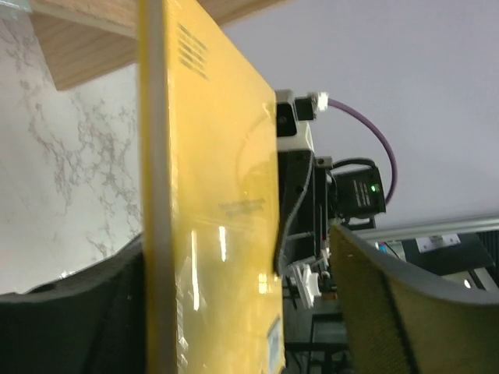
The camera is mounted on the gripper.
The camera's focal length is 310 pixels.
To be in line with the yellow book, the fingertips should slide 0.7 inches to the left.
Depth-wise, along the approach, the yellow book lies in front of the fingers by 0.4 inches.
